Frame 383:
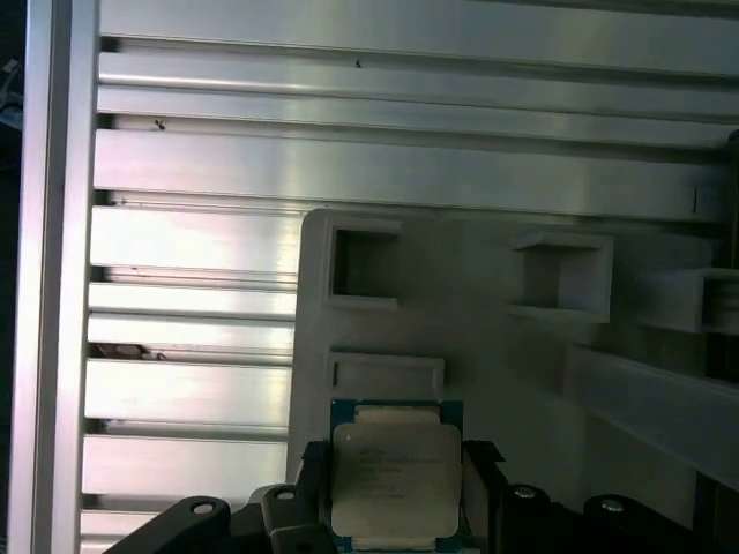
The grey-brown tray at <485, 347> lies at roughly 0.236 m from the camera.
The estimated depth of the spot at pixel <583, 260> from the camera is 0.212 m.
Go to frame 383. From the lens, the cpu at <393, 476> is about 0.148 m away.
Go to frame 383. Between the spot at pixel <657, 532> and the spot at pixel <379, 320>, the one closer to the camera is the spot at pixel <657, 532>.
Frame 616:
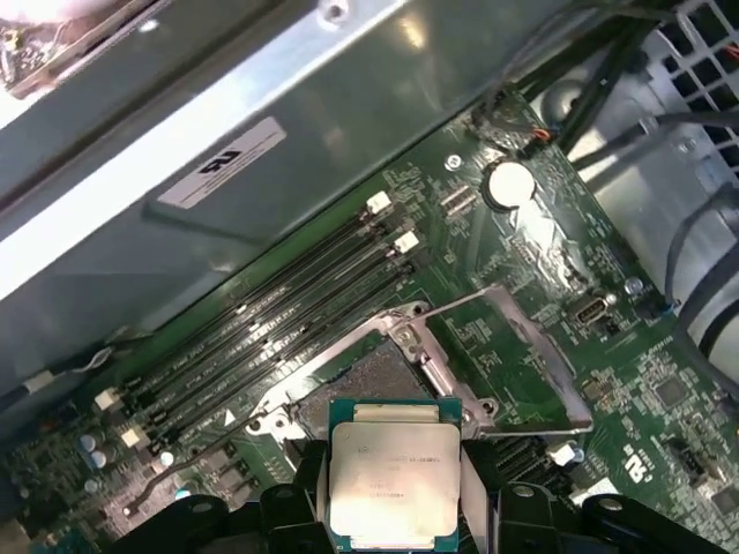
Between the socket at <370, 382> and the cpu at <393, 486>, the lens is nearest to the cpu.
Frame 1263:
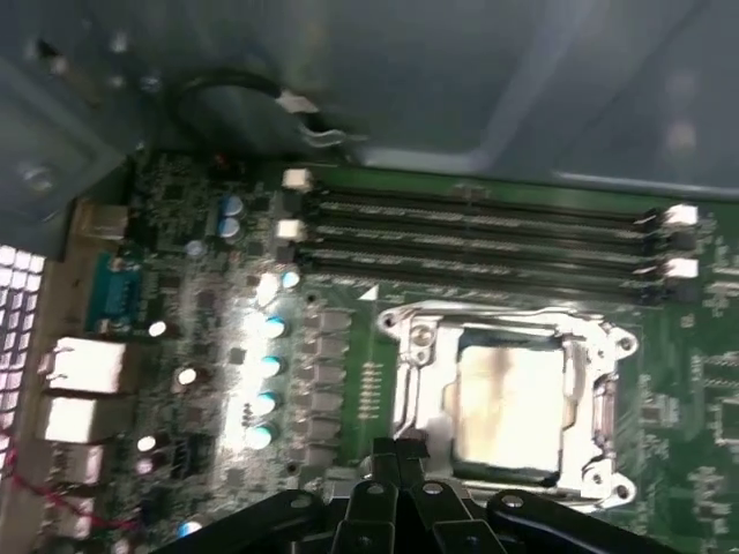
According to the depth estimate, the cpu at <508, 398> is 0.173 m from the camera.
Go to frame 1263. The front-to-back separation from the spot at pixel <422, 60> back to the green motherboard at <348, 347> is 0.054 m.
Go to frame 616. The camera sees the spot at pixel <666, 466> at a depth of 0.214 m.
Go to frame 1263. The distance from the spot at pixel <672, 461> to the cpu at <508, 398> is 0.071 m.
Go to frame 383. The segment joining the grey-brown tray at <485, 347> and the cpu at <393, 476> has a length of 0.106 m.
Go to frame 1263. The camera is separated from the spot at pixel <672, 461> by 0.177 m.
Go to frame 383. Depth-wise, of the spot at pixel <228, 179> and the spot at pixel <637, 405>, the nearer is the spot at pixel <637, 405>.
